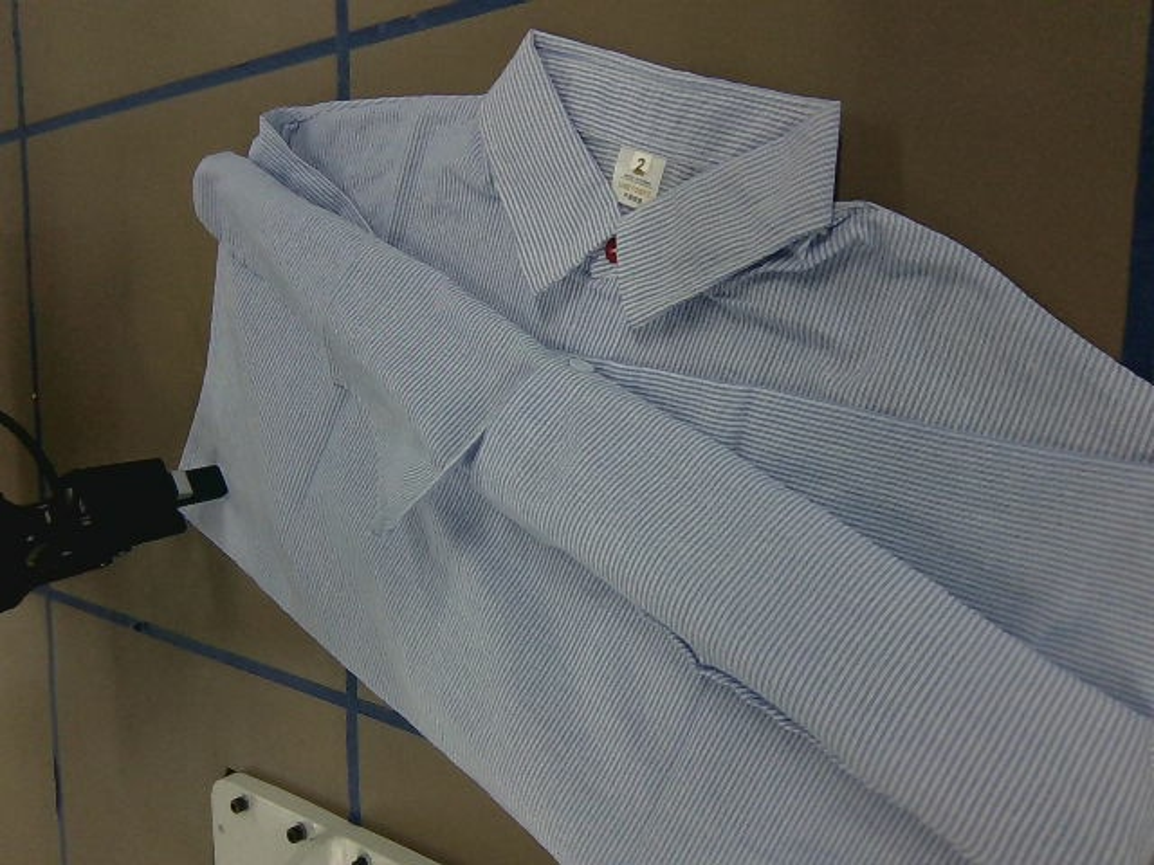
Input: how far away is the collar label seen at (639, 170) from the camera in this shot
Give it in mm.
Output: 374 millimeters.
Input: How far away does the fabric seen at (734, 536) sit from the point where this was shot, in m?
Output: Roughly 0.331 meters from the viewpoint.
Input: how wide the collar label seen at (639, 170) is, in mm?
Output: It measures about 22 millimeters.
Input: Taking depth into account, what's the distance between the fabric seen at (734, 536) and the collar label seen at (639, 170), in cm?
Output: About 16.8 centimeters.
